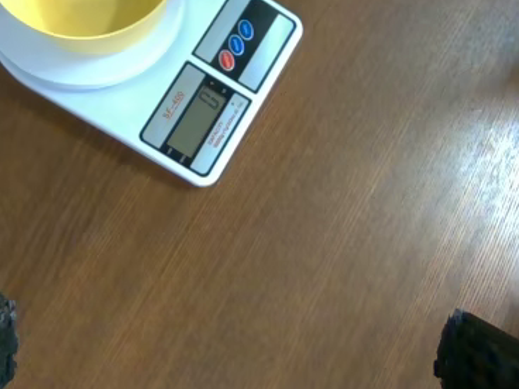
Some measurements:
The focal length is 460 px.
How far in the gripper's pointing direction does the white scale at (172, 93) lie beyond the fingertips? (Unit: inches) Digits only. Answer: 9.7
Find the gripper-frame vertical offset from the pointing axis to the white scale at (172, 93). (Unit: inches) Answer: down by 0.9
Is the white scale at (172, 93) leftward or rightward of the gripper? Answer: left
